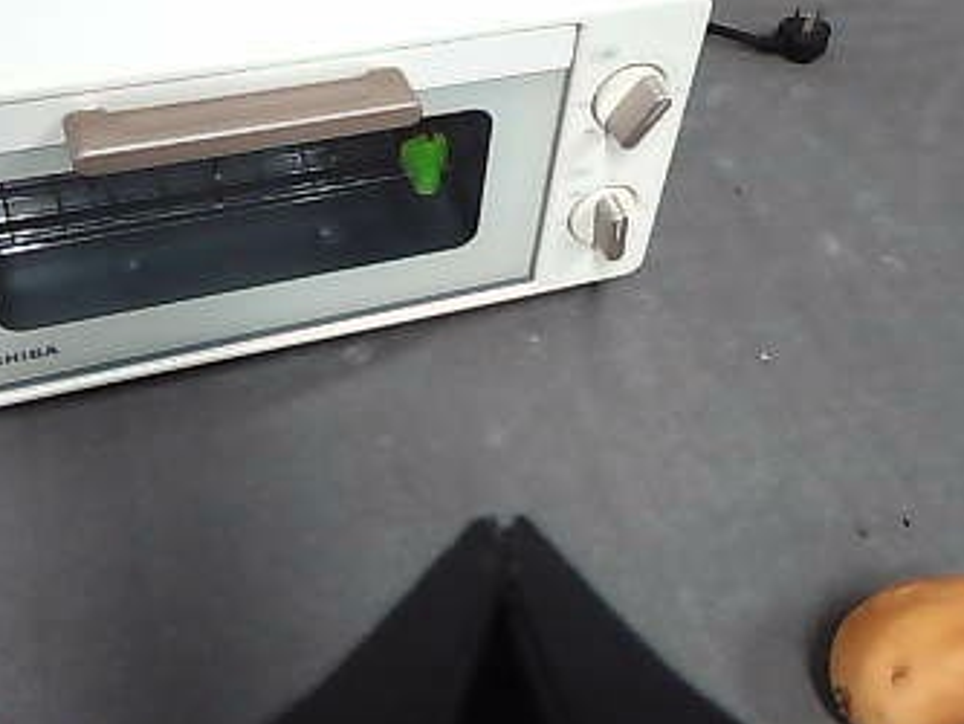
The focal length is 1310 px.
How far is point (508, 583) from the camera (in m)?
0.112
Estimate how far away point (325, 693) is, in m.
0.094
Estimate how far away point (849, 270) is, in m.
0.758
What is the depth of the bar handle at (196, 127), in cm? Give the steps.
Actual size ≈ 13.4 cm
Opposite edges: (66, 146), (419, 95)
Size in pixels = sqrt((419 - 66)^2 + (146 - 95)^2) = 357 px
Depth = focal length * actual size / size in pixels = 1310 * 13.4 / 357 = 49.2 cm
